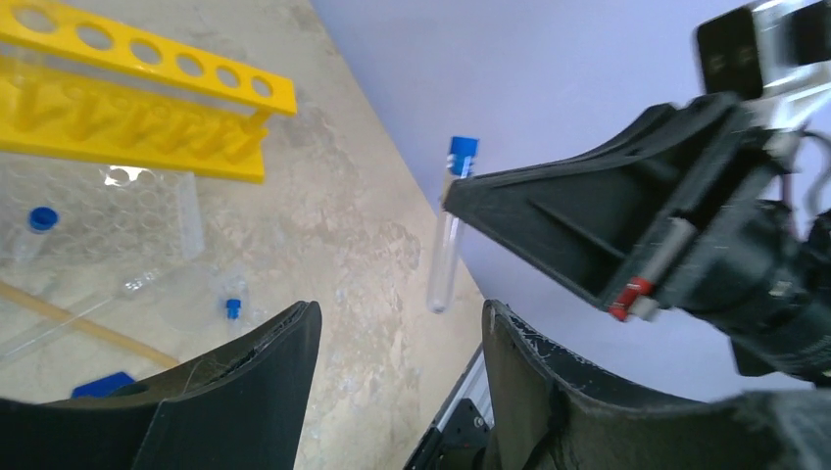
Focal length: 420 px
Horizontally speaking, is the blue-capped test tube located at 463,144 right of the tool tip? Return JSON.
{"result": true}
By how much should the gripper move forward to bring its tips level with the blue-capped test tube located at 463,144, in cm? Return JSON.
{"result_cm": 7.6}
